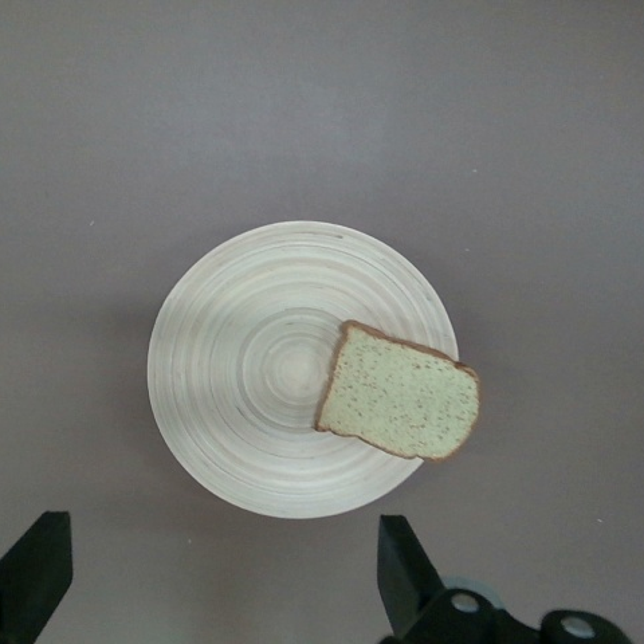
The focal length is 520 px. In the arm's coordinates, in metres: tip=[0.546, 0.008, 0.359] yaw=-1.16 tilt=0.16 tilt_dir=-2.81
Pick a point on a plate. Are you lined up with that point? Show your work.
Plate: pixel (246, 334)
Going straight down, the gripper lands at: (253, 303)
Offset right in the image: about -0.007 m
Offset up in the image: about -0.032 m
Image right, in the arm's axes = (cos(yaw), sin(yaw)) = (cos(-1.16), sin(-1.16)) = (0.399, -0.917)
Image up, in the arm's axes = (-sin(yaw), cos(yaw)) = (0.917, 0.399)
Move = offset right * image right + offset up * image up = -0.007 * (0.399, -0.917) + (-0.032) * (0.917, 0.399) = (-0.032, -0.006) m
Target = tip + move = (0.546, 0.008) + (-0.032, -0.006) = (0.514, 0.002) m
Distance to move = sqrt((-0.032)^2 + (-0.006)^2) = 0.033 m
Lined up (within 0.02 m)? 0.033 >= 0.02, so no
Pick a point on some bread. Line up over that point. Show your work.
Bread: pixel (397, 396)
Going straight down, the gripper lands at: (253, 303)
Offset right in the image: about 0.137 m
Offset up in the image: about -0.087 m
Image right, in the arm's axes = (cos(yaw), sin(yaw)) = (cos(-1.16), sin(-1.16)) = (0.399, -0.917)
Image up, in the arm's axes = (-sin(yaw), cos(yaw)) = (0.917, 0.399)
Move = offset right * image right + offset up * image up = 0.137 * (0.399, -0.917) + (-0.087) * (0.917, 0.399) = (-0.025, -0.160) m
Target = tip + move = (0.546, 0.008) + (-0.025, -0.160) = (0.521, -0.152) m
Distance to move = sqrt((-0.025)^2 + (-0.160)^2) = 0.162 m
Lined up to begin with (within 0.02 m)? 0.162 >= 0.02, so no
